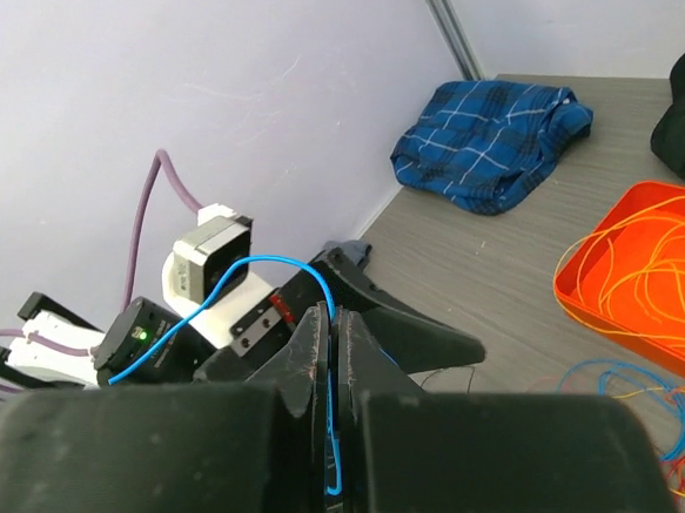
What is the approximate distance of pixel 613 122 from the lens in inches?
27.52

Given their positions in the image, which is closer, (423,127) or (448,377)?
(448,377)

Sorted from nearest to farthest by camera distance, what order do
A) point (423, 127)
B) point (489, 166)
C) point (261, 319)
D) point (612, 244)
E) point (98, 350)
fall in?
point (261, 319)
point (98, 350)
point (612, 244)
point (489, 166)
point (423, 127)

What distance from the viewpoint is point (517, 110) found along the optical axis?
779 millimetres

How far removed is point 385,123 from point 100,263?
576 mm

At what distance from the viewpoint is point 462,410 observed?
0.033m

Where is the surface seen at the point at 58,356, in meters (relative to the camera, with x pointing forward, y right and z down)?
(0.441, -0.275, 0.097)

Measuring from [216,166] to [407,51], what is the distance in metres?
0.430

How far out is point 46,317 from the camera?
47.6cm

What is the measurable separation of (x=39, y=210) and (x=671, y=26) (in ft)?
3.009

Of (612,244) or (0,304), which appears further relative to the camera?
(0,304)

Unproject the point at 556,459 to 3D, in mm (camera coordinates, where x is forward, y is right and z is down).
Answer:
(31, 15, 14)

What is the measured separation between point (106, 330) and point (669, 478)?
78.2 cm

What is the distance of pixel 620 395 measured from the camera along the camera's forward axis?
0.480m

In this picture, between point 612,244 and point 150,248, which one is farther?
point 150,248

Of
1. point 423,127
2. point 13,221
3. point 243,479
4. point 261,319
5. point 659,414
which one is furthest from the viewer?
point 423,127

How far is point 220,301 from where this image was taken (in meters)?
0.279

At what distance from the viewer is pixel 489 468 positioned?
0.031 meters

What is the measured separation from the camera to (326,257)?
12.07 inches

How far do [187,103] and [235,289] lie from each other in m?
0.522

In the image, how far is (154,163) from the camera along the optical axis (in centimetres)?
70.4

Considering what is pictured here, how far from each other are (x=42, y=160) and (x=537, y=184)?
2.371ft

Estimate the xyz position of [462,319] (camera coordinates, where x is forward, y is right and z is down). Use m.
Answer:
(0.652, 0.171, 0.090)
